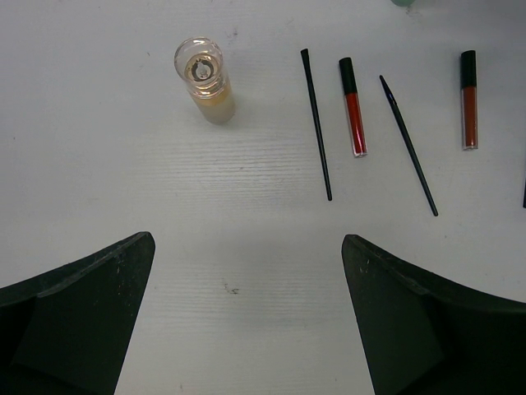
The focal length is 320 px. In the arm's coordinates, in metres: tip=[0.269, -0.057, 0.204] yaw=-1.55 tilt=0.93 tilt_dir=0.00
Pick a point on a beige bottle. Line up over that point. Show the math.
Beige bottle: at (205, 78)
Where the gripper would land: (248, 226)
Error right in the image ≈ -0.033 m
Error up in the image ≈ 0.113 m
Image right, in the arm's axes = (cos(yaw), sin(yaw)) = (cos(-1.55), sin(-1.55)) = (0.021, -1.000)
Image up, in the arm's axes = (-sin(yaw), cos(yaw)) = (1.000, 0.021)
Move = error right × image right + error up × image up = -0.033 × (0.021, -1.000) + 0.113 × (1.000, 0.021) = (0.112, 0.035) m
Target = tip + move = (0.269, -0.057) + (0.112, 0.035) = (0.381, -0.022) m
Distance to move = √(0.112² + 0.035²) = 0.117 m
Lined up already (within 0.02 m)? 0.117 ≥ 0.02, so no
